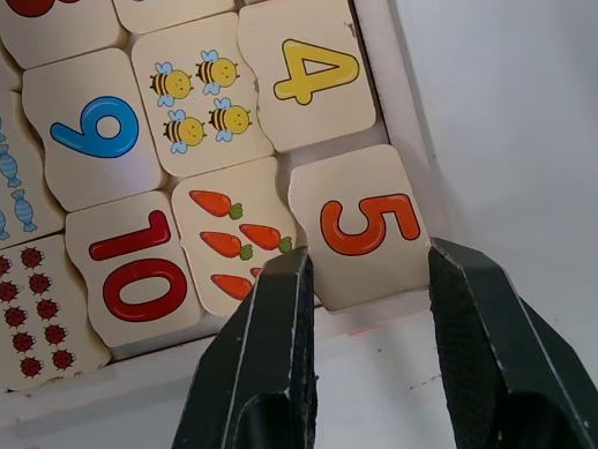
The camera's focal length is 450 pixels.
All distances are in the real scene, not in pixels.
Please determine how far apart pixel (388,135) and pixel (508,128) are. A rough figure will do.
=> 31 millimeters
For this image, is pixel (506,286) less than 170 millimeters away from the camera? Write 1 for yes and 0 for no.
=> 1
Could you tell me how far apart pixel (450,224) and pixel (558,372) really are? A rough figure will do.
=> About 58 millimeters.
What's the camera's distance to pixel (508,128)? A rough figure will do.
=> Depth: 111 millimeters.
